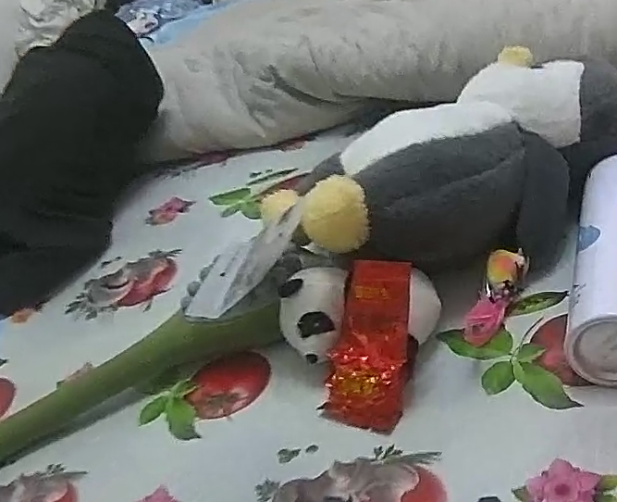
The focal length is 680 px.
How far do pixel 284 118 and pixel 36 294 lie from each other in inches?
13.52

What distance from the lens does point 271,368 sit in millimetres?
498

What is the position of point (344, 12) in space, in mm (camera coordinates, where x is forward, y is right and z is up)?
(954, 44, 345)

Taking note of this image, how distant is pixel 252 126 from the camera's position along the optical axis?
0.817 m

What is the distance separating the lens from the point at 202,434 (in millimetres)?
462

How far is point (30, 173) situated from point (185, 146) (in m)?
0.212

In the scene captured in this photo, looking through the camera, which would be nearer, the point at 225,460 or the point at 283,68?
the point at 225,460

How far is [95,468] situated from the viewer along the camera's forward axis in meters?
0.464

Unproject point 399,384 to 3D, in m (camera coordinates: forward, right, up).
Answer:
(0.417, 0.056, -0.082)

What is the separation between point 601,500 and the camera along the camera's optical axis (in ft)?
1.059

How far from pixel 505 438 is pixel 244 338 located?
0.689 ft

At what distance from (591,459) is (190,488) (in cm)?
25.1

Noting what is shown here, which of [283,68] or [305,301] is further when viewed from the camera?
[283,68]

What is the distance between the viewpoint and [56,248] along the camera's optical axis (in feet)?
2.244

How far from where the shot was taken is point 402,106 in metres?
0.788

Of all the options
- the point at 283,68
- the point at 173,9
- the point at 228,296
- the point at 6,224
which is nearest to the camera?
the point at 228,296

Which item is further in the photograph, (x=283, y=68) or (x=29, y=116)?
(x=283, y=68)

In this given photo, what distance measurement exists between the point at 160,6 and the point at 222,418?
5.182ft

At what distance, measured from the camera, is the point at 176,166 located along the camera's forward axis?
0.870m

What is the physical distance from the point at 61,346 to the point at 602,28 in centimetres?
62.3

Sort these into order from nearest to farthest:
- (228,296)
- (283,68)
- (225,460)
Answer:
(225,460) → (228,296) → (283,68)

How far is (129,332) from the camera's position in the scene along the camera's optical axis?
1.936ft

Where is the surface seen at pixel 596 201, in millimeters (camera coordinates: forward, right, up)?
(468, 206, 40)
